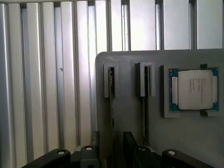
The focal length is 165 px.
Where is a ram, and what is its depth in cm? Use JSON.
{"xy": [111, 85], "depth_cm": 17.0}
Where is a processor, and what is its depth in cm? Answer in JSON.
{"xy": [193, 89], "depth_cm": 17.3}
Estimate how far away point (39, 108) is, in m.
0.200
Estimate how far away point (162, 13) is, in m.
0.194
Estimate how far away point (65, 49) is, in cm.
19.7
